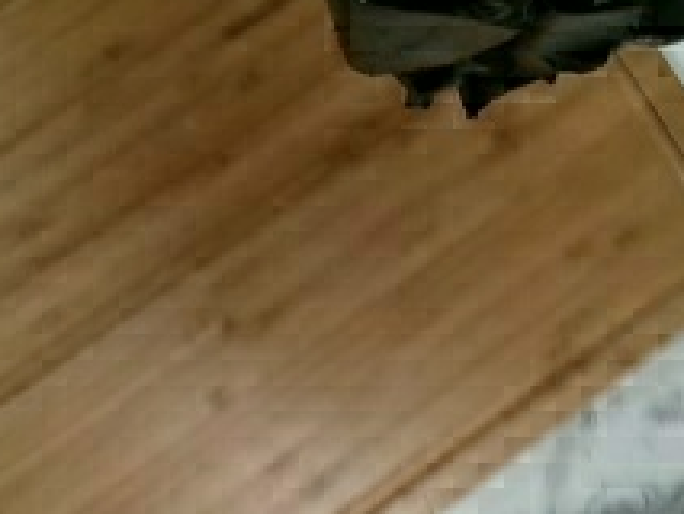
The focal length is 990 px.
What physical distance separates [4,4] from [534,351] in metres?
0.270

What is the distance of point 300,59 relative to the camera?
16.82 inches

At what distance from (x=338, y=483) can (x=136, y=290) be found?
114 millimetres

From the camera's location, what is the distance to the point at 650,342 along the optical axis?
422mm

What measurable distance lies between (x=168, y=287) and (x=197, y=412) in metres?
0.053

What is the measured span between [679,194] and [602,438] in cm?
10.8

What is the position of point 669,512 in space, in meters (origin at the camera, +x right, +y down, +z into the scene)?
(0.134, 0.105, 0.416)

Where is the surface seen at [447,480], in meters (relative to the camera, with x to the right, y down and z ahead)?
(0.043, 0.090, 0.403)

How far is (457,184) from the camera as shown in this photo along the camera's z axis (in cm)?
42.2

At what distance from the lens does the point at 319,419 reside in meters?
0.400

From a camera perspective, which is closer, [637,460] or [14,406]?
[14,406]

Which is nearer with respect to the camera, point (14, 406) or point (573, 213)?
point (14, 406)

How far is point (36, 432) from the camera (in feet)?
1.283

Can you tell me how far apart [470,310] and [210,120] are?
5.32 inches

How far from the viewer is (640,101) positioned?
436 millimetres

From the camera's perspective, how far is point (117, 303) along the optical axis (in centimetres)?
40.2

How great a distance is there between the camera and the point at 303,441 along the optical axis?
1.307 ft

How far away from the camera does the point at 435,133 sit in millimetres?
426

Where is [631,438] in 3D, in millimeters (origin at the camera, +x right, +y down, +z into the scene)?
(119, 75, 420)

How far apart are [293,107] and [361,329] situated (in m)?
0.099

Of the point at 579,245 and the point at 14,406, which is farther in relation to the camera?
the point at 579,245
